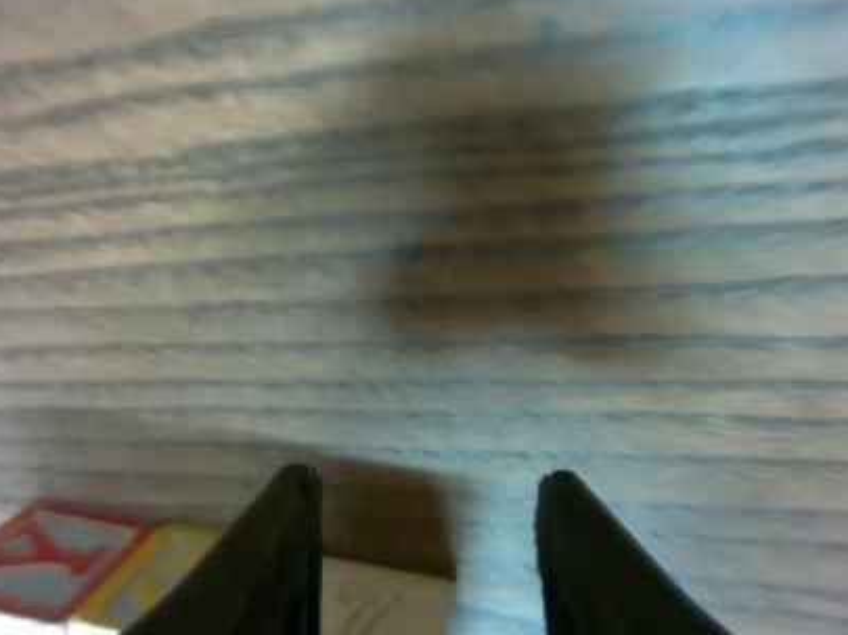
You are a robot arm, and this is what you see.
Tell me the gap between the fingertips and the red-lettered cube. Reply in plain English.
83 mm away.
